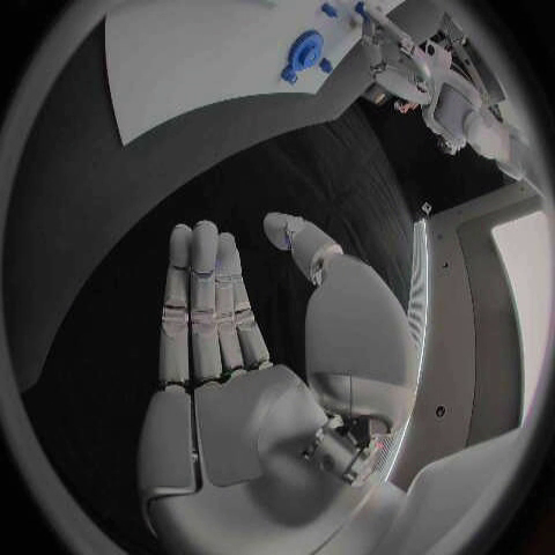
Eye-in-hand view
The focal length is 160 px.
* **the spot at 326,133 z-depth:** 107.7 cm
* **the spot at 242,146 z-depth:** 30.2 cm
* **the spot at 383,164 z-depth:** 173.3 cm
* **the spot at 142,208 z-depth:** 19.4 cm
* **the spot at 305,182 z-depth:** 82.4 cm
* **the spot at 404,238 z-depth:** 159.7 cm
